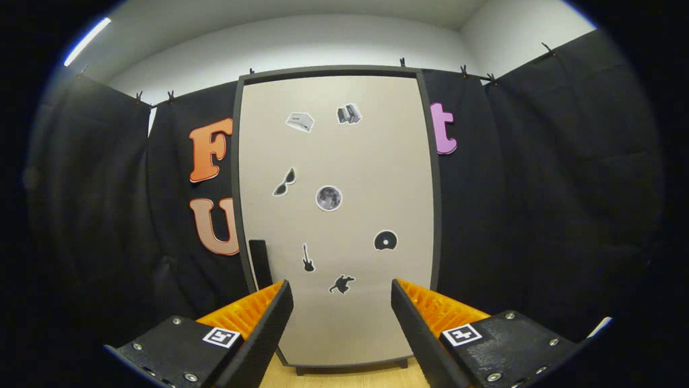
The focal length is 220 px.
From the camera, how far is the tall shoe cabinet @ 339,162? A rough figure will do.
around 13 inches
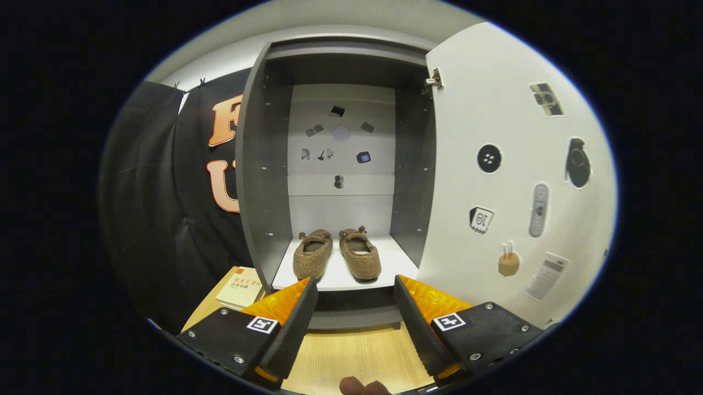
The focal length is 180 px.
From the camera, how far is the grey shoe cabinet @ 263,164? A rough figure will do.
around 13 inches
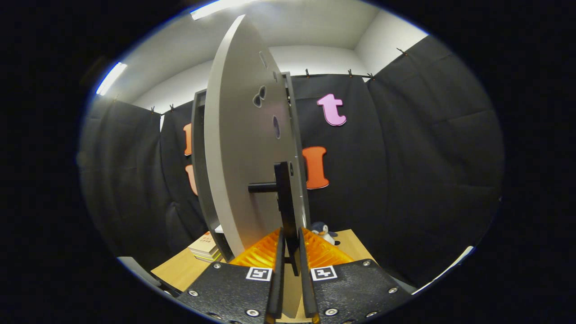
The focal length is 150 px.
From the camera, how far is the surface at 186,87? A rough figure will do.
around 41 inches
